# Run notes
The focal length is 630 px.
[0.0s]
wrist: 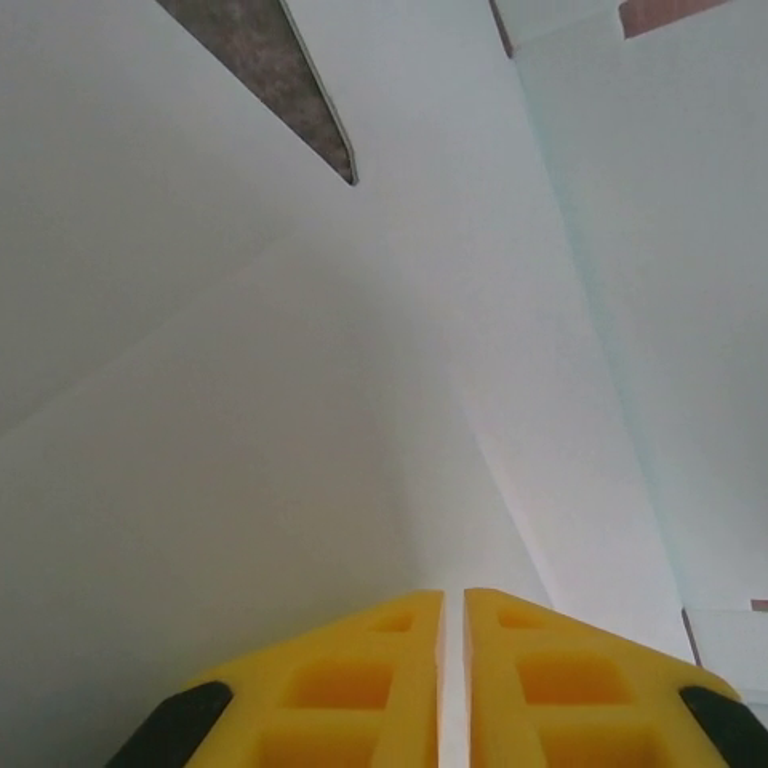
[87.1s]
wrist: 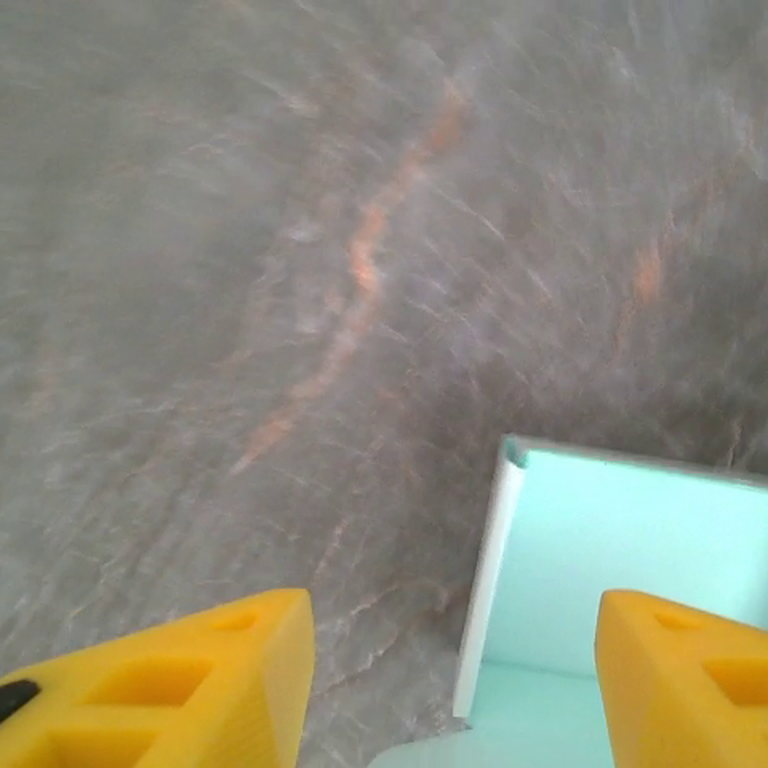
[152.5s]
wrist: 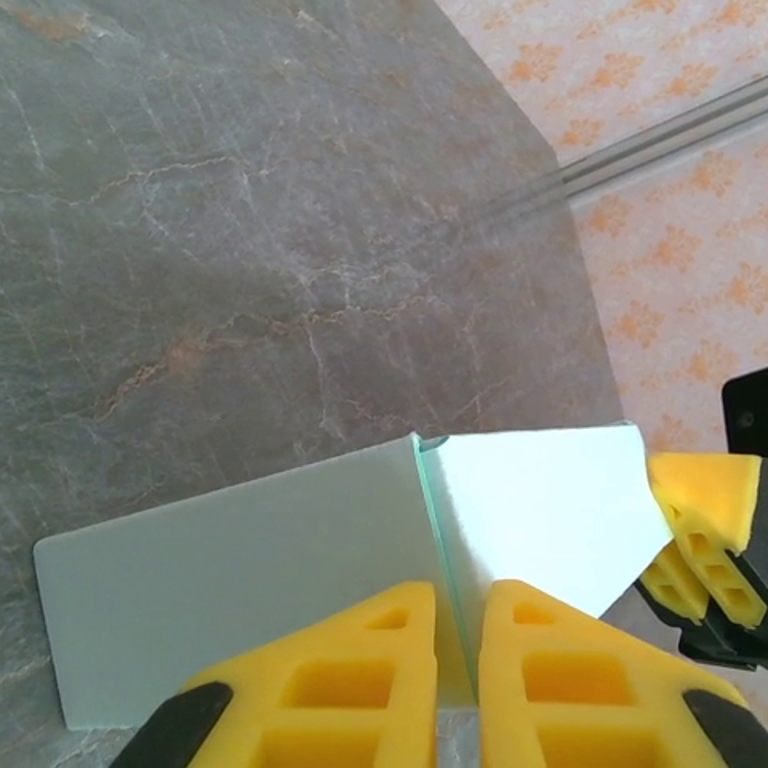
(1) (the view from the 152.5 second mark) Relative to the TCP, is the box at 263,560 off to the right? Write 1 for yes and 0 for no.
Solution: 0
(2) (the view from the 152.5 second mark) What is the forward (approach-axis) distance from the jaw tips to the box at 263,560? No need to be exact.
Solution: The box at 263,560: 16mm.
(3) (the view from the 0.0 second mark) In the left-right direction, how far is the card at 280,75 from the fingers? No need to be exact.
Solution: 22mm to the left.
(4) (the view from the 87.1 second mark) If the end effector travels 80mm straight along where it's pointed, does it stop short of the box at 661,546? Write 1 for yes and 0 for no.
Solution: 1
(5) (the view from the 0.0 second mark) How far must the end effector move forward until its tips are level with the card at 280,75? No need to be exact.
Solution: Estimated 17mm.
